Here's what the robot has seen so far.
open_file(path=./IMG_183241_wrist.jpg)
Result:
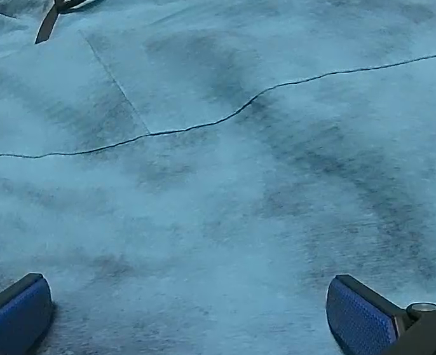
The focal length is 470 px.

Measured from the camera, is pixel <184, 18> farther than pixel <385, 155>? Yes
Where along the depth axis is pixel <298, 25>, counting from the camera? Approximately 27.0 cm
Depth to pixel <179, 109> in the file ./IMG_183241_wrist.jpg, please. Approximately 24.7 cm
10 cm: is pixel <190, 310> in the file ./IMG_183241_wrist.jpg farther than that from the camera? Yes
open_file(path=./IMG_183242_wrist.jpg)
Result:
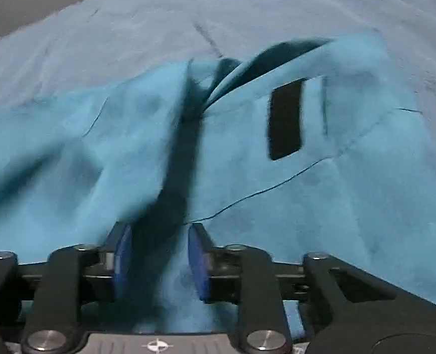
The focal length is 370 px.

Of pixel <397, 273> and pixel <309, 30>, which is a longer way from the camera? Pixel <309, 30>
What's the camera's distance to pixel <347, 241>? Approximately 19.1 cm
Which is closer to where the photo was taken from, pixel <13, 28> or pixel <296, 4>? Pixel <296, 4>
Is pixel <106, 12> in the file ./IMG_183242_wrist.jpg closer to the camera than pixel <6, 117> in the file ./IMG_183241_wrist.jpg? No
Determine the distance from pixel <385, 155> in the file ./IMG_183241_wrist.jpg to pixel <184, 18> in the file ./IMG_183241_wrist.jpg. Approximately 17.2 cm
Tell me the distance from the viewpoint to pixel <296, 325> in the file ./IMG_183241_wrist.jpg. Approximately 15.5 cm
